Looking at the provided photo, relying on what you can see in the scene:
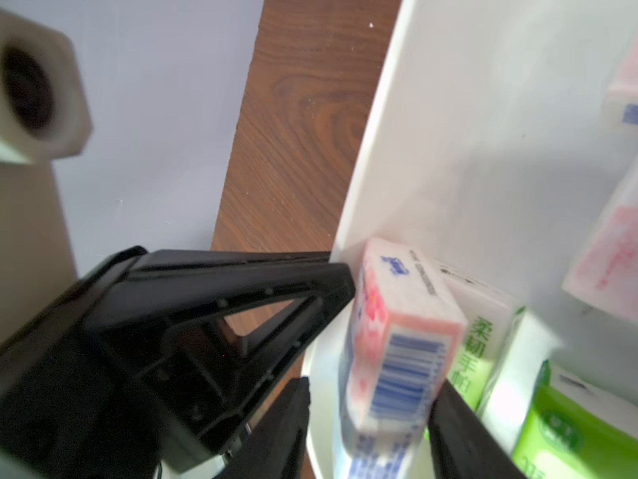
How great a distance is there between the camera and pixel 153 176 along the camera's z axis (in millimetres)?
373

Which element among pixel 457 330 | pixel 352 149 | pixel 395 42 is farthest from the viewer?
pixel 352 149

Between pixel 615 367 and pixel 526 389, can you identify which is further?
pixel 526 389

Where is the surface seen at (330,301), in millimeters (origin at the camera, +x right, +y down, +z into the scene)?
(6, 23, 106)

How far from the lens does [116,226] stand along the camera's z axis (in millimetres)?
384

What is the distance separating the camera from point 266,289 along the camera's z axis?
3.77 inches

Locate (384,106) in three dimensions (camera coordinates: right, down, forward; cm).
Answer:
(2.3, -4.3, 9.1)

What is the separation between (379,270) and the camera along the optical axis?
3.46 inches

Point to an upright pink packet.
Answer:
[399, 352]

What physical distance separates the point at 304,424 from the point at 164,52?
0.373 meters

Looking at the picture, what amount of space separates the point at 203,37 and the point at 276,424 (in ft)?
1.247

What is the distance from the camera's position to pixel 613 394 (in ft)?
0.276

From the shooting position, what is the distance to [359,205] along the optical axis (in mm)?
103

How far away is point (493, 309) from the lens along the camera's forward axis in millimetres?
93

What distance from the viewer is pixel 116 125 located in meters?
0.330

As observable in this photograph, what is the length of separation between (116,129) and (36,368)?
0.345m

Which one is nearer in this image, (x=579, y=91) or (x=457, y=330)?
(x=457, y=330)

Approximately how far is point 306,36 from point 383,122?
178 mm
